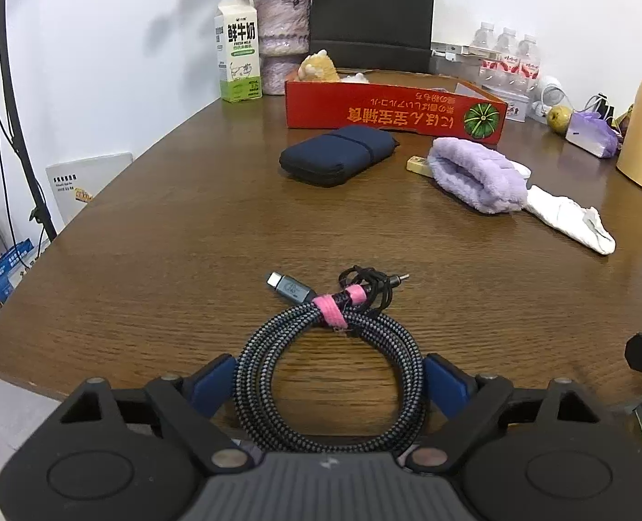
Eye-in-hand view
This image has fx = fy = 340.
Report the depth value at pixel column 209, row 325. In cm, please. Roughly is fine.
About 18 centimetres.
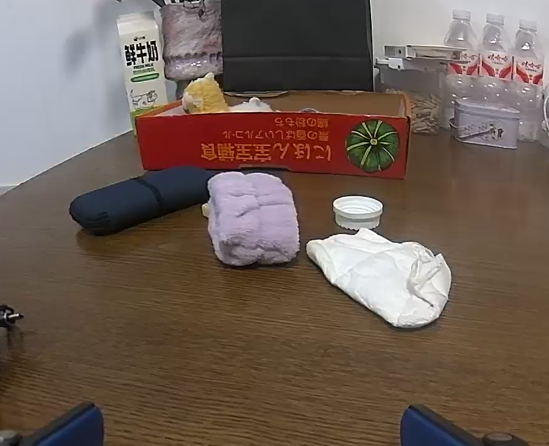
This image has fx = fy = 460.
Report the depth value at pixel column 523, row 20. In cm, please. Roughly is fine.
About 67 centimetres.
